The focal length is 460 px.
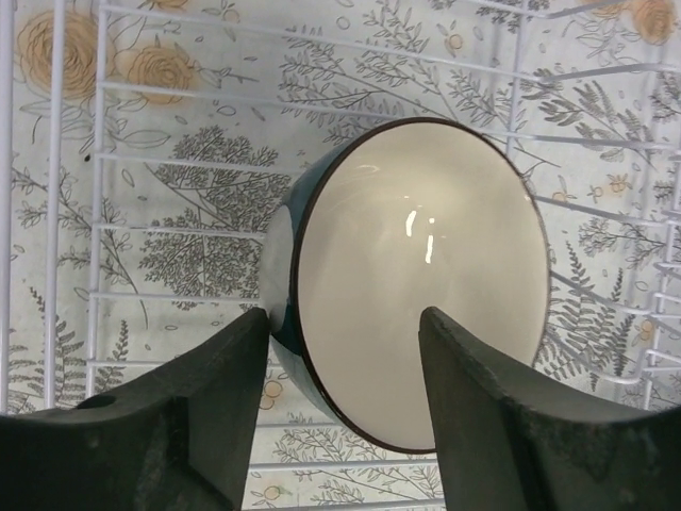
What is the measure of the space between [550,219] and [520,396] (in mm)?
218

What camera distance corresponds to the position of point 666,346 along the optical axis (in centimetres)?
29.5

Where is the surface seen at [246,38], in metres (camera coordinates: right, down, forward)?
(-0.046, -0.106, 0.225)

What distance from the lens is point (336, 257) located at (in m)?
0.165

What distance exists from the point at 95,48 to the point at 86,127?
0.036m

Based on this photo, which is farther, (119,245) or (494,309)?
(119,245)

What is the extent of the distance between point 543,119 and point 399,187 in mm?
143

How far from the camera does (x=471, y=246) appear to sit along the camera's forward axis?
6.94 inches

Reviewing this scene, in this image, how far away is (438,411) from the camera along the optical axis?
11.9 centimetres

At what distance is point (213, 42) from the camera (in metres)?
0.222

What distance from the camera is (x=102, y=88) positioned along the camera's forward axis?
8.39 inches

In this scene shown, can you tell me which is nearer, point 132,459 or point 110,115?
point 132,459

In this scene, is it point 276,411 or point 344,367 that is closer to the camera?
point 344,367

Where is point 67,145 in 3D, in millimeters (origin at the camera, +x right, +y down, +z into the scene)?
(-126, -51, 213)

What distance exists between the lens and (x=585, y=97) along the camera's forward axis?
0.266 meters

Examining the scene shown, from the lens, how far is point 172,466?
0.069 m

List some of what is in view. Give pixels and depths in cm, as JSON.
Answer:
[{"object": "teal bowl", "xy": [424, 245], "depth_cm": 17.6}]

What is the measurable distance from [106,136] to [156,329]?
95 millimetres
